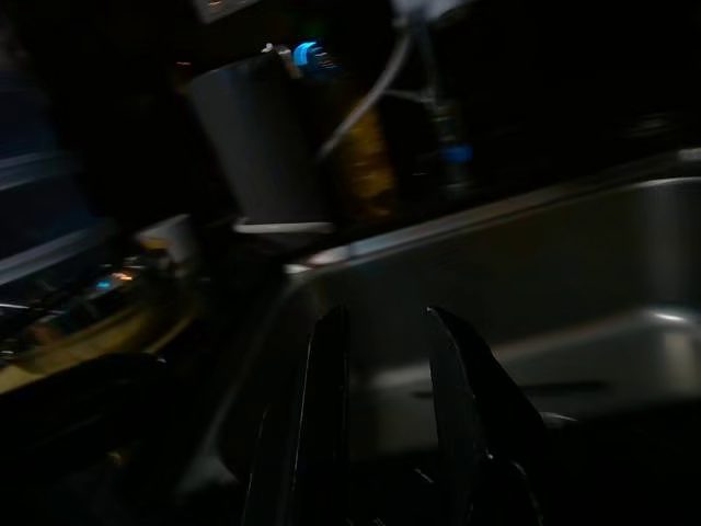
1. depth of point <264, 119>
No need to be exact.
Roughly 56 centimeters
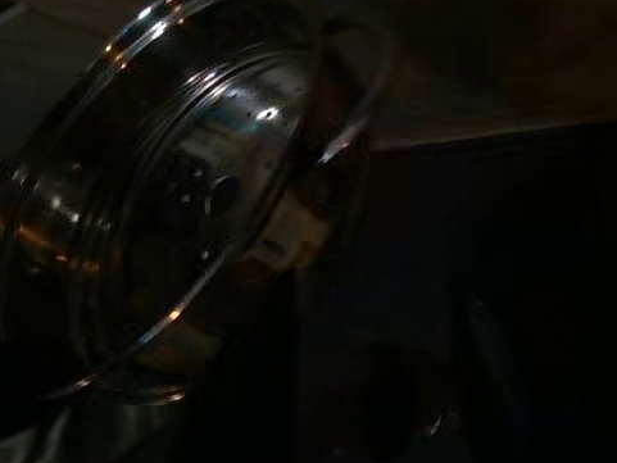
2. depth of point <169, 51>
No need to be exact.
Roughly 21 centimeters
